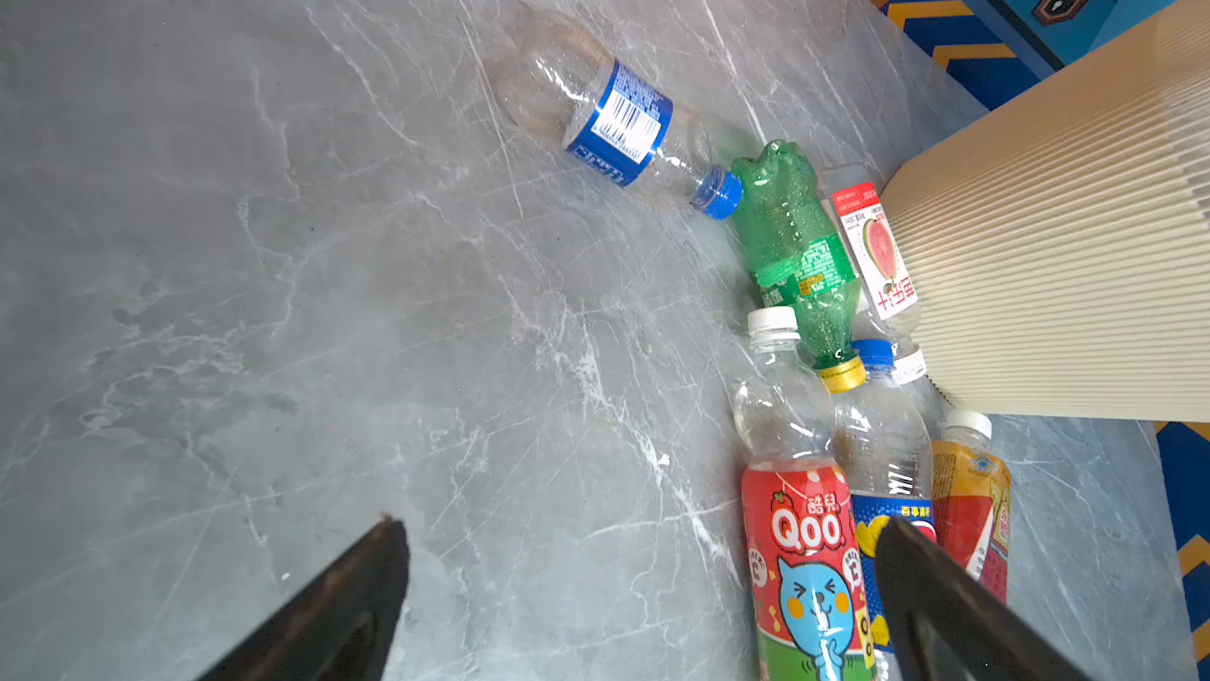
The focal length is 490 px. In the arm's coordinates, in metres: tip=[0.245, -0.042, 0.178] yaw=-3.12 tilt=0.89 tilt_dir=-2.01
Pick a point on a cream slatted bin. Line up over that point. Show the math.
Cream slatted bin: pixel (1127, 228)
Going straight down, the gripper lands at: (470, 484)
Error right in the image ≈ 0.310 m
Error up in the image ≈ 0.120 m
Image right, in the arm's axes = (cos(yaw), sin(yaw)) = (cos(-3.12), sin(-3.12)) = (-1.000, -0.022)
Image up, in the arm's axes = (-sin(yaw), cos(yaw)) = (0.022, -1.000)
Move = error right · image right + error up · image up = 0.310 · (-1.000, -0.022) + 0.120 · (0.022, -1.000) = (-0.307, -0.127) m
New position = tip + move = (0.245, -0.042) + (-0.307, -0.127) = (-0.062, -0.169) m
Distance to move = √((-0.307)² + (-0.127)²) = 0.332 m
Already lined up (within 0.02 m)? 0.332 ≥ 0.02, so no
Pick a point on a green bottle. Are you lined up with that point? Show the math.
Green bottle: pixel (793, 249)
Going straight down, the gripper lands at: (470, 484)
Error right in the image ≈ 0.178 m
Error up in the image ≈ 0.126 m
Image right, in the arm's axes = (cos(yaw), sin(yaw)) = (cos(-3.12), sin(-3.12)) = (-1.000, -0.022)
Image up, in the arm's axes = (-sin(yaw), cos(yaw)) = (0.022, -1.000)
Move = error right · image right + error up · image up = 0.178 · (-1.000, -0.022) + 0.126 · (0.022, -1.000) = (-0.175, -0.130) m
New position = tip + move = (0.245, -0.042) + (-0.175, -0.130) = (0.070, -0.172) m
Distance to move = √((-0.175)² + (-0.130)²) = 0.218 m
Lined up (within 0.02 m)? 0.218 ≥ 0.02, so no
